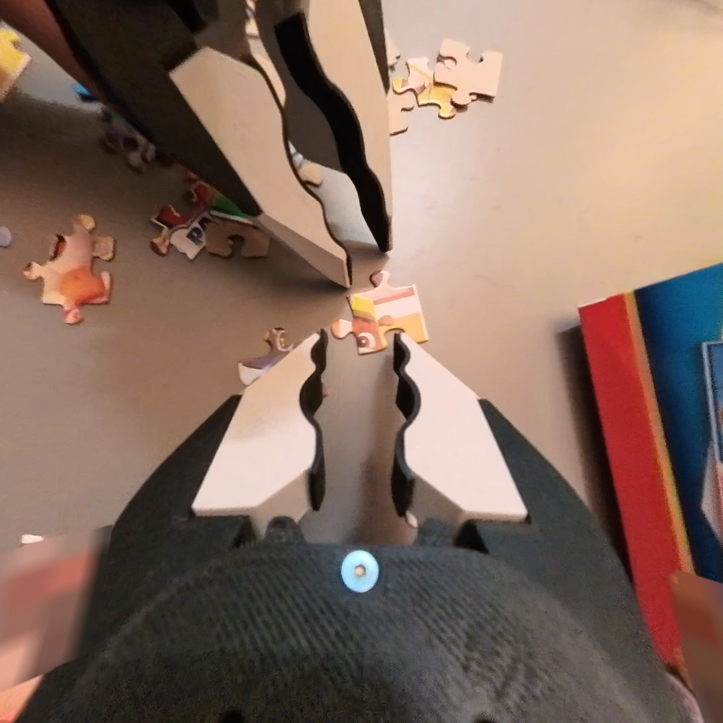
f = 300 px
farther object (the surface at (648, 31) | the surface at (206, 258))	the surface at (648, 31)
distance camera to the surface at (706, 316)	11.5 cm
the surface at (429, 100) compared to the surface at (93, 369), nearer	the surface at (93, 369)
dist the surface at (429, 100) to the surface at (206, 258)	16.5 cm
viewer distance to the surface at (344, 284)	15.9 cm
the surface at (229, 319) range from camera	16.3 cm
